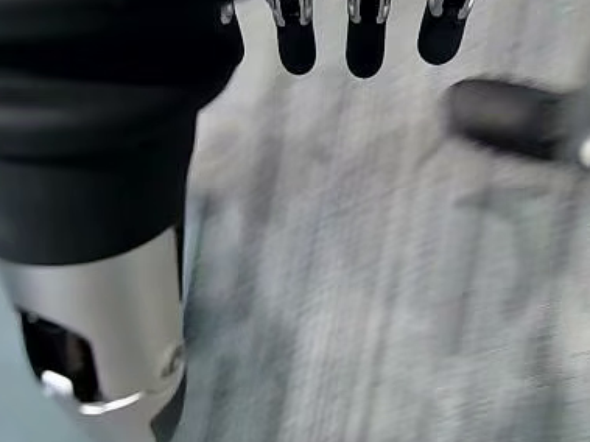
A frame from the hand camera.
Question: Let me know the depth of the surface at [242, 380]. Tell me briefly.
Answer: Somewhere near 55.2 cm.

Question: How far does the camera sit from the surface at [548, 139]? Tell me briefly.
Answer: Looks like 41.0 cm.

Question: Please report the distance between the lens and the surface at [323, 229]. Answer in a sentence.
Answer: I'd estimate 50.9 cm.

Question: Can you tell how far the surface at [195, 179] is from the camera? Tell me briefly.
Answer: About 55.9 cm.

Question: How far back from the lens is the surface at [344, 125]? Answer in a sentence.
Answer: The depth is 49.7 cm.

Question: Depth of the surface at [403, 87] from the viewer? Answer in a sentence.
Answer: It's about 47.5 cm away.

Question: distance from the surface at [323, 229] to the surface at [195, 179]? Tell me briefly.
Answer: Straight line: 16.0 cm.

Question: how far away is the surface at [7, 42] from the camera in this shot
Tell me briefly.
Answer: Depth: 4.9 cm.

